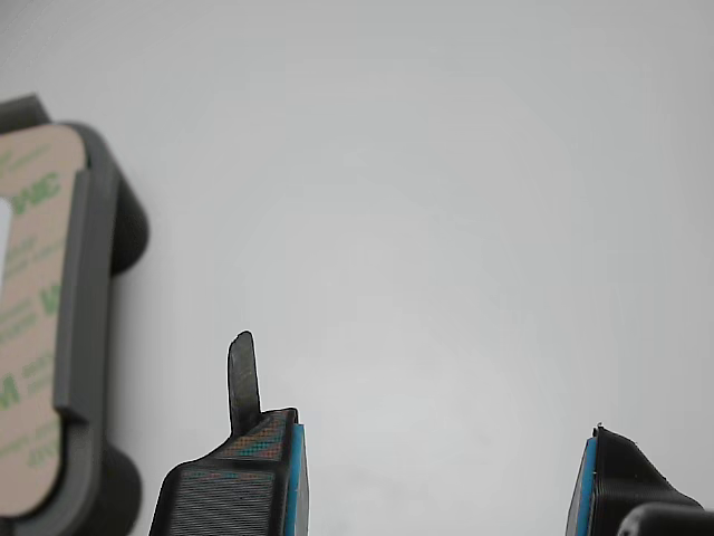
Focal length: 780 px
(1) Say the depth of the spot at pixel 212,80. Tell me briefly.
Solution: The camera sees the spot at pixel 212,80 at a depth of 0.38 m.
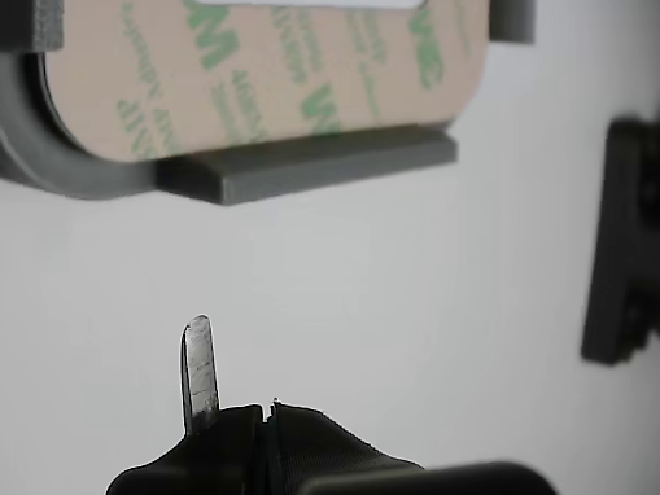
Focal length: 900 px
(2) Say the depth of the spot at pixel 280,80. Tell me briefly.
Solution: The camera sees the spot at pixel 280,80 at a depth of 0.20 m.
